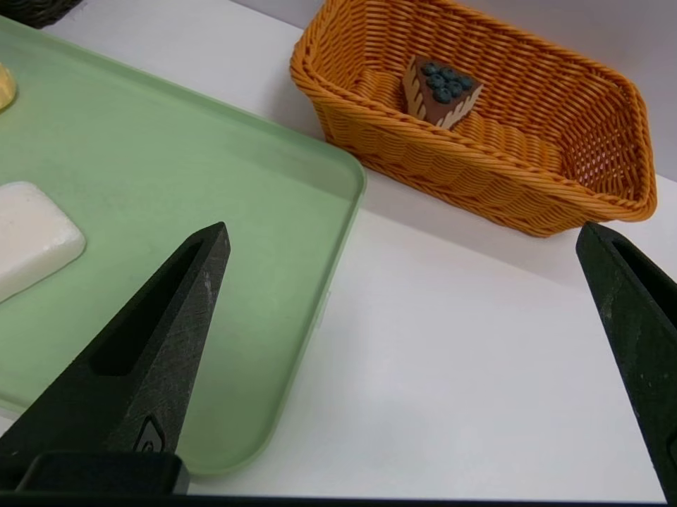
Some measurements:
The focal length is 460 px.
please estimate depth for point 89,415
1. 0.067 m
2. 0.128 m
1
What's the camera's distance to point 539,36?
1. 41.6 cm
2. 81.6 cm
1
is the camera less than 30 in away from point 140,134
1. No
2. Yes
2
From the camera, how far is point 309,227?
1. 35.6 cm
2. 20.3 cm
1
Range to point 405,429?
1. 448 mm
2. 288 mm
2
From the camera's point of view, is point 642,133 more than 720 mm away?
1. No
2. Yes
1
